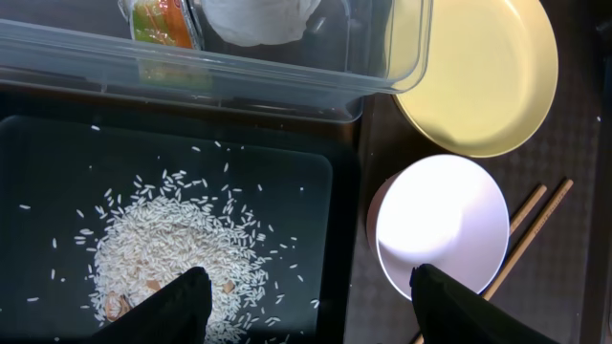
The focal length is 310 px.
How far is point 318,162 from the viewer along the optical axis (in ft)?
0.87

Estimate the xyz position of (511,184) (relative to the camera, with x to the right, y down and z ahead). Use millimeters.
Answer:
(206, 13, 314)

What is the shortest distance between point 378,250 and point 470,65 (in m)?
0.21

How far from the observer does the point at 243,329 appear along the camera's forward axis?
0.25 m

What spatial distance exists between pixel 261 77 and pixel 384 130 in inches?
5.76

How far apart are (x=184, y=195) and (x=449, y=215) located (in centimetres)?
23.3

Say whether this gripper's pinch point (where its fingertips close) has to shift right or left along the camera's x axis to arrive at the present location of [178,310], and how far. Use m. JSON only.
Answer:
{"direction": "left", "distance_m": 0.030}

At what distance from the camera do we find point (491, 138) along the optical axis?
302 millimetres

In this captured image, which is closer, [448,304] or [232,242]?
[448,304]

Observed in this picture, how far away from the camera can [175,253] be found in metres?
0.23

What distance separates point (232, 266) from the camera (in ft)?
0.81

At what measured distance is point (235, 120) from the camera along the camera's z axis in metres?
0.25

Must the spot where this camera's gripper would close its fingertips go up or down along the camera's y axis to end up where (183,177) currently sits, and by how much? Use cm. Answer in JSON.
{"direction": "up", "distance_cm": 3.0}

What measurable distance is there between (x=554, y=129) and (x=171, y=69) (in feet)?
1.24

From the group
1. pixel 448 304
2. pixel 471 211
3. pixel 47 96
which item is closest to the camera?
pixel 448 304

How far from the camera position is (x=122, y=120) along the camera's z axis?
22.8 centimetres

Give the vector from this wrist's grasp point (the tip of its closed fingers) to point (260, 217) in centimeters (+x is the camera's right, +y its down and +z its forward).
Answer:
(-3.8, 0.3, 15.9)

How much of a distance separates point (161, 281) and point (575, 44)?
18.48 inches

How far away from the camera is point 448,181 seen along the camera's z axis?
0.27m

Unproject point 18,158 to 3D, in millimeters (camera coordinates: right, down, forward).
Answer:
(-203, -10, 215)

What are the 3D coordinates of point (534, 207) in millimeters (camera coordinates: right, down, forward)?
(235, 37, 320)

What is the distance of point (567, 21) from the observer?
33.2 centimetres

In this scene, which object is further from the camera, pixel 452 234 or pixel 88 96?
pixel 452 234

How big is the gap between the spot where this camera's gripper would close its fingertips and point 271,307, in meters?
0.18

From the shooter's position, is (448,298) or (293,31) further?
(293,31)

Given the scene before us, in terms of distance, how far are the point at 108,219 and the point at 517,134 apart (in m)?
0.36

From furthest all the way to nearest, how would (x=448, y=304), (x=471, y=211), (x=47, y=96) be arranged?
(x=471, y=211) > (x=47, y=96) > (x=448, y=304)
